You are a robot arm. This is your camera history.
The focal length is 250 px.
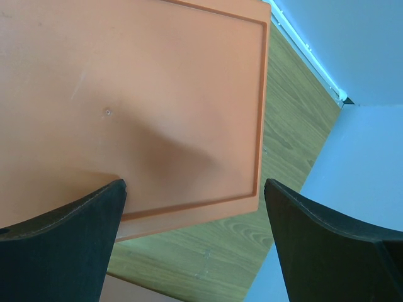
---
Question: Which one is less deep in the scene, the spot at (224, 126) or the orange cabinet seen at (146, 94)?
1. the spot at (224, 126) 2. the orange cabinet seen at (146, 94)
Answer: 2

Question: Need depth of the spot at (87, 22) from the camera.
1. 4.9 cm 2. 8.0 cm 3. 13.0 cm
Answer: 3

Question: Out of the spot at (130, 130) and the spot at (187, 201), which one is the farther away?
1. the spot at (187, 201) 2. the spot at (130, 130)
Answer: 1

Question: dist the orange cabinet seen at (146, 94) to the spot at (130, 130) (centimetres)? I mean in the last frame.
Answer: 2.3 cm

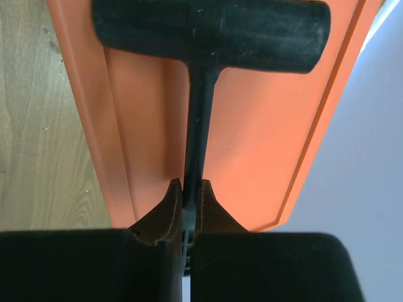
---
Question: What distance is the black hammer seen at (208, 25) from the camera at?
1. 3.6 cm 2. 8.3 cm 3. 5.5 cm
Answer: 2

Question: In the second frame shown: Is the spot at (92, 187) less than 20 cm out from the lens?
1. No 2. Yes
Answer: 1

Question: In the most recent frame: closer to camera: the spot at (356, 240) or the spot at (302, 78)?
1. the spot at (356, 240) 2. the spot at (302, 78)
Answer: 2

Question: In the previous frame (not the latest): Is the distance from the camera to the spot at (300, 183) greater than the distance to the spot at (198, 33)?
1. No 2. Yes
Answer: 2

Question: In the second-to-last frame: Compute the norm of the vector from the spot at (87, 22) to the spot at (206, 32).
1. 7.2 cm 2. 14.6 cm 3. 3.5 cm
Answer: 1

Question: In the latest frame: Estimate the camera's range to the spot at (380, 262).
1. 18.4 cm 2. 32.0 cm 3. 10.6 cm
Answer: 2

